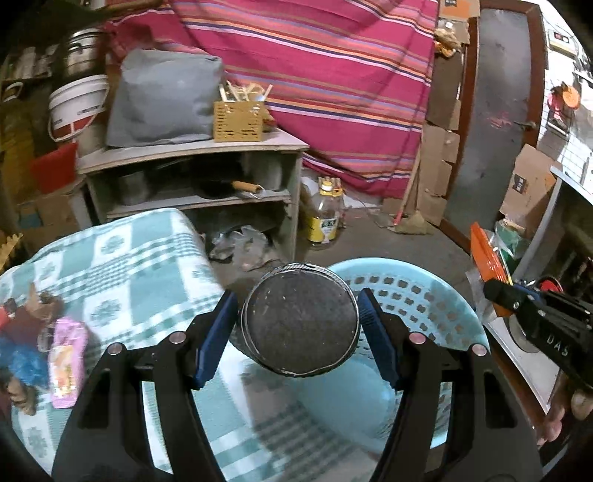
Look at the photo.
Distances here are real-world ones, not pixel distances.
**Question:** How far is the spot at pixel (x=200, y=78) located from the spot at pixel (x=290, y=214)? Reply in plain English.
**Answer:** It comes to 57.5 centimetres.

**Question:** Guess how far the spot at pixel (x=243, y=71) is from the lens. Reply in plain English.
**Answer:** Looks like 76.7 centimetres.

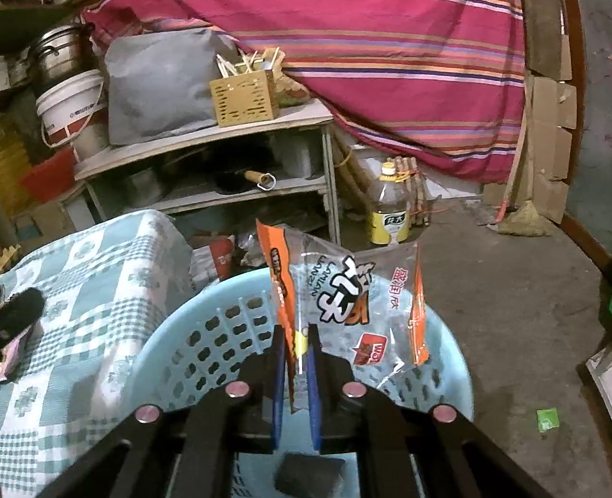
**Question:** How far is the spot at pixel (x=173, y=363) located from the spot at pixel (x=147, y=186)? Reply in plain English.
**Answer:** It comes to 79.5 centimetres.

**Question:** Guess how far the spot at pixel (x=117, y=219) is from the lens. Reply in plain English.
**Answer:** Looks like 46.5 centimetres.

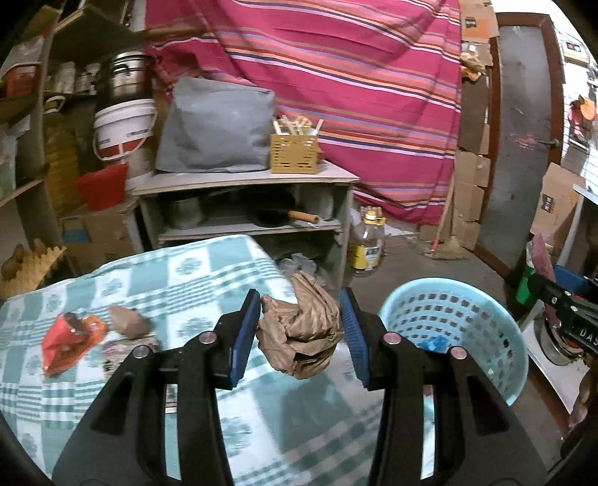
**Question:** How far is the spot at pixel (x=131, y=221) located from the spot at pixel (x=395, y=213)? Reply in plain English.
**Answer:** It comes to 137.4 centimetres.

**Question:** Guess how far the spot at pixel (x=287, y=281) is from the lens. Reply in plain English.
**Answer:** Looks like 36.3 centimetres.

